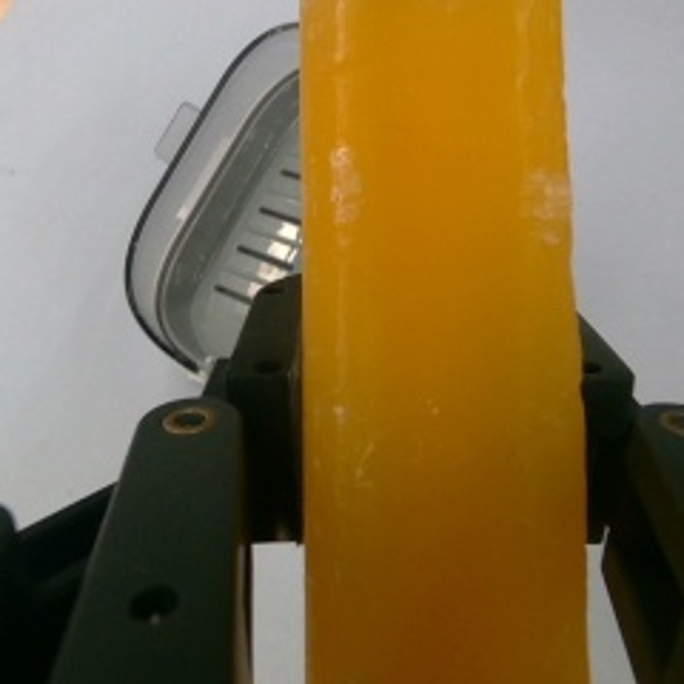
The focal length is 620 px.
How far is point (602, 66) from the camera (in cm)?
25.5
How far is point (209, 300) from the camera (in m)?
0.219
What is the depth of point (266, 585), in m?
0.223
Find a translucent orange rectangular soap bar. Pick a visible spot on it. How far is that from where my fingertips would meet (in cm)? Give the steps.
Where the fingertips would meet: at (389, 315), depth: about 10.8 cm
Translucent orange rectangular soap bar: at (443, 411), depth: about 7.4 cm
Forward = object depth - fingertip depth = 7.4 - 10.8 = -3.4 cm
Right of the fingertips: about 0.5 cm
Down from the fingertips: about 1.3 cm
Total distance = sqrt(forward^2 + right^2 + down^2) = sqrt((-3.4)^2 + 0.5^2 + 1.3^2) = 3.7 cm
